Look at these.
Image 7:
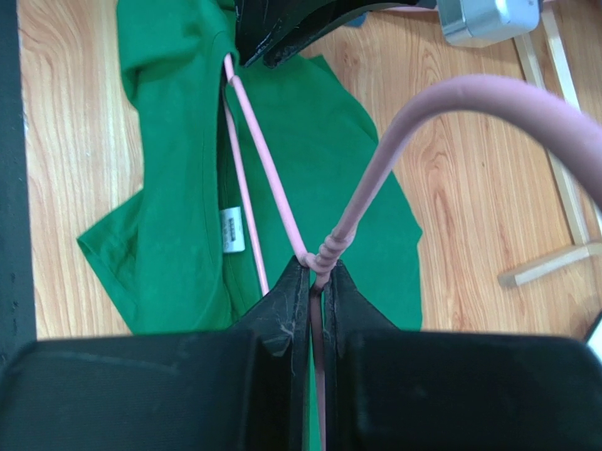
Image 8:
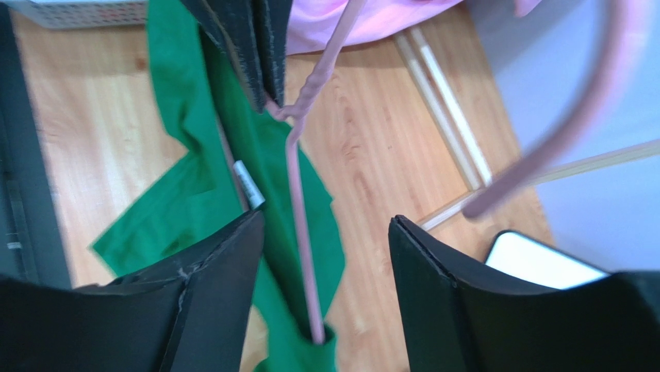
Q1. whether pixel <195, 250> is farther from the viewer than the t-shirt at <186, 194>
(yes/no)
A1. No

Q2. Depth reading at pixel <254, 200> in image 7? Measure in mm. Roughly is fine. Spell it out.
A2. Three hundred nine millimetres

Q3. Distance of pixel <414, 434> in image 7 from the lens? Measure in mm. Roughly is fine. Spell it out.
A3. Twenty-nine millimetres

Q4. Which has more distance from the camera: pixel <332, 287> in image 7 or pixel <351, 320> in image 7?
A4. Pixel <332, 287> in image 7

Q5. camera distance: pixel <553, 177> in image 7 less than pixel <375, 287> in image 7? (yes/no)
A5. No

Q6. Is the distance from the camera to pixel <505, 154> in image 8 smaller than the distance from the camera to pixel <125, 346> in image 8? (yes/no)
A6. No

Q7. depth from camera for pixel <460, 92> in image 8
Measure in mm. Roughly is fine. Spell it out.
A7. Five hundred ninety-two millimetres

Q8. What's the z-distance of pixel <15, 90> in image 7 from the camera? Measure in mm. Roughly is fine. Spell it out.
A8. Three hundred millimetres

